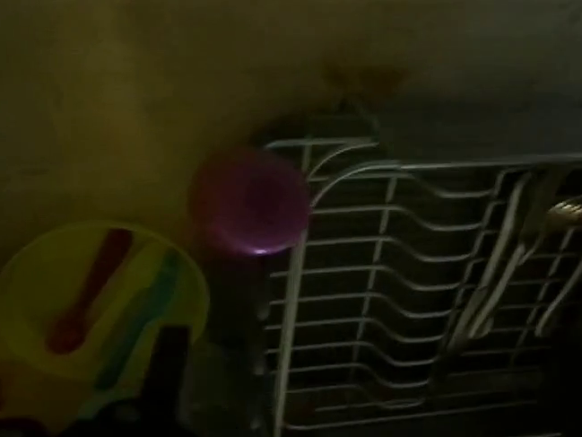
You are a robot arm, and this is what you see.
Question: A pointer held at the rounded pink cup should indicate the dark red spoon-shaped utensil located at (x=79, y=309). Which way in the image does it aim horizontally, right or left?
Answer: left

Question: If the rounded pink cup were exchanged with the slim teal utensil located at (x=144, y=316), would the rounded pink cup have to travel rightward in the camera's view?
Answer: no

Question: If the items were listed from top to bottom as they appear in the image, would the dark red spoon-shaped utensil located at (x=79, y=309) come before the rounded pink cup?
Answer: no

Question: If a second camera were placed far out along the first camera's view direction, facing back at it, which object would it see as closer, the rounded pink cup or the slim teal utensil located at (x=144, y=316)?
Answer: the slim teal utensil

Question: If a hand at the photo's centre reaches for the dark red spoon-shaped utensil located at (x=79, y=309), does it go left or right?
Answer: left

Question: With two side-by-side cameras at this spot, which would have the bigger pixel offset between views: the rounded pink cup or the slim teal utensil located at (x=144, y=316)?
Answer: the rounded pink cup

